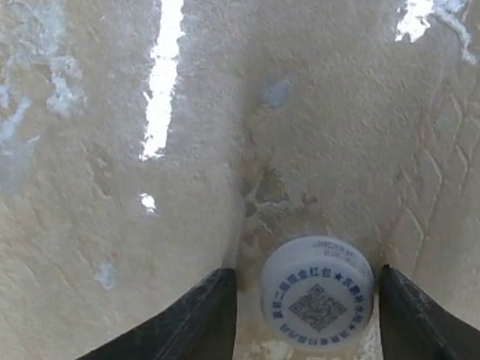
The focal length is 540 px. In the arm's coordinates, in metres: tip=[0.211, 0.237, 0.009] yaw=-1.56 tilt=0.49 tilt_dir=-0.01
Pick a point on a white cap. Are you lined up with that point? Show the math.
White cap: pixel (316, 288)
Where the gripper would land: (305, 280)
Error right in the picture: about 0.003 m
Error up in the picture: about 0.002 m
Picture right, in the arm's axes = (cos(yaw), sin(yaw)) = (cos(-1.56), sin(-1.56)) = (0.011, -1.000)
Picture up, in the arm's axes = (-sin(yaw), cos(yaw)) = (1.000, 0.011)
Move = error right * picture right + error up * picture up = 0.003 * (0.011, -1.000) + 0.002 * (1.000, 0.011) = (0.002, -0.003) m
New position = tip + move = (0.211, 0.237) + (0.002, -0.003) = (0.213, 0.234) m
Distance to move = sqrt(0.002^2 + (-0.003)^2) = 0.004 m
Lined up (within 0.02 m)? 0.004 < 0.02, so yes
